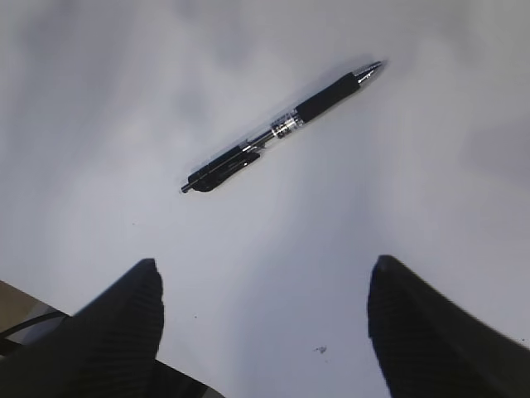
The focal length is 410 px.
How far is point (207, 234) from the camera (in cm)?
28.2
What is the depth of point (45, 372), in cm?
6.4
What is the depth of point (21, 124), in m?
0.292
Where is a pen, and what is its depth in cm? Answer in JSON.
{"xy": [204, 180], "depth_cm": 26.3}
